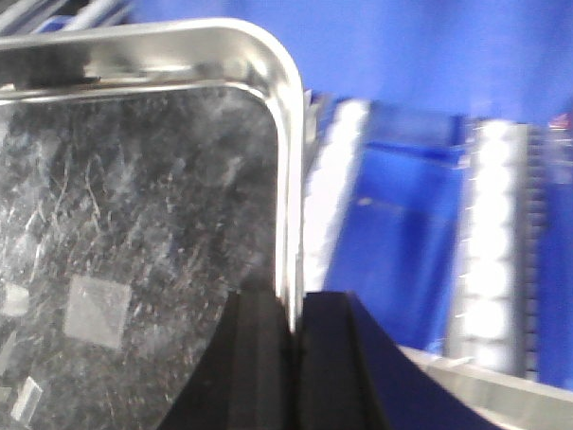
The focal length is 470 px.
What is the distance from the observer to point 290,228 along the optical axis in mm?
138

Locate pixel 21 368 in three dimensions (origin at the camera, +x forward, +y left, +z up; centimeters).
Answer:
(15.3, 8.5, -4.9)

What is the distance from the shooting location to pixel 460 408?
0.228 ft

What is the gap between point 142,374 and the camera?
0.478 ft

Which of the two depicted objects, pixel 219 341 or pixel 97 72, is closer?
pixel 219 341

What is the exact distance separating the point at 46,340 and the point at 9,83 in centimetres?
10.0

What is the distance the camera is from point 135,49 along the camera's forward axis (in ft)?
0.51

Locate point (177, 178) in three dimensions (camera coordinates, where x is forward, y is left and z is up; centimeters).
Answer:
(15.2, 3.5, 1.2)

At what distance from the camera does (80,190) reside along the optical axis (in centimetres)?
15.5

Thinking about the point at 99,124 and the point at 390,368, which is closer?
the point at 390,368

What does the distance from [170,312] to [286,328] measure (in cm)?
5.8

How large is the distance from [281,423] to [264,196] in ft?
0.28

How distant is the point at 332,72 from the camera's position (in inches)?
18.48

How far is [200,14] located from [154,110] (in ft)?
1.14

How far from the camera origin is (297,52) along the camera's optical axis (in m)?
0.46

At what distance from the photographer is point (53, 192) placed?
157 mm

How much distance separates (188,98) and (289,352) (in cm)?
9.6

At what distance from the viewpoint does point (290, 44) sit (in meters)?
0.45

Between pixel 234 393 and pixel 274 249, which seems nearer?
pixel 234 393

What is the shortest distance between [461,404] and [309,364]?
0.03 metres

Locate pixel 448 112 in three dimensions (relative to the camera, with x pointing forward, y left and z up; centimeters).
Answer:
(45.5, -15.7, 10.0)
